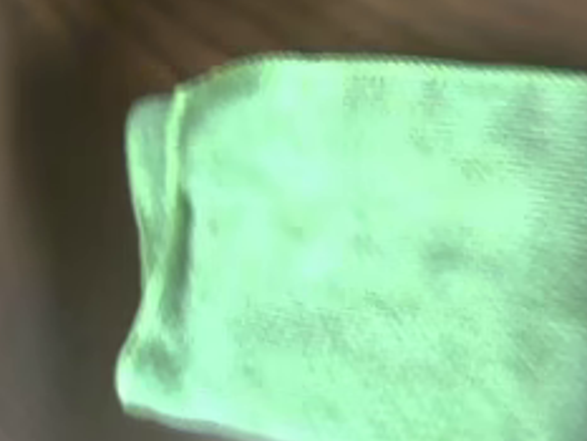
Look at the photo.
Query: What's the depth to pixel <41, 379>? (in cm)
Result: Roughly 33.0 cm.
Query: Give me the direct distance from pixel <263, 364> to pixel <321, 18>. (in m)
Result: Roughly 0.134 m in a straight line.
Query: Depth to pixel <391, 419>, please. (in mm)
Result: Its depth is about 220 mm.
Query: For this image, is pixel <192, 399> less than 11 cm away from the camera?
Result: no
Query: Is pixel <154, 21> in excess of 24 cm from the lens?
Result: yes
